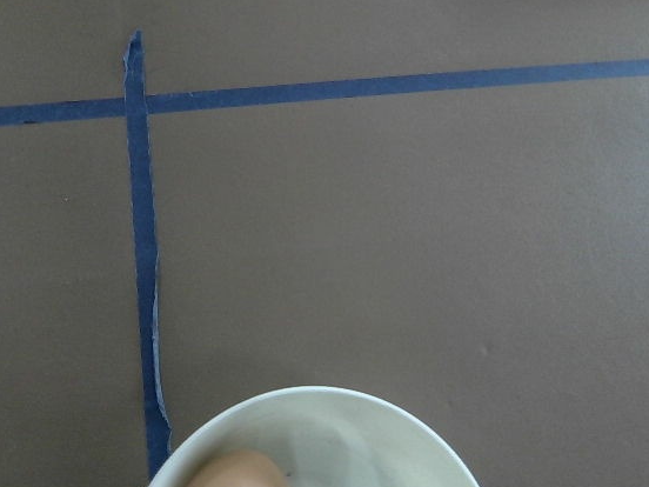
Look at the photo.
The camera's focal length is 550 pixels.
Prompt: Would you say pixel column 152, row 99 sits under 15 cm away from the camera?
[A] Yes
[B] No
Response: B

Prompt: Would you say pixel column 122, row 26 sits under 17 cm away from the camera?
[A] Yes
[B] No
Response: B

Prompt: Would you say pixel column 119, row 218 sits under 50 cm away from the camera?
[A] No
[B] Yes
Response: B

Prompt: Would you say pixel column 552, row 280 sits under 10 cm away from the camera?
[A] Yes
[B] No
Response: B

Prompt: Would you say pixel column 135, row 459 sits under 10 cm away from the camera?
[A] No
[B] Yes
Response: A

Prompt: Would you say pixel column 325, row 177 sits under 39 cm away from the camera?
[A] Yes
[B] No
Response: A

Prompt: In this image, is pixel column 54, row 386 over 9 cm away from the camera?
[A] Yes
[B] No
Response: A

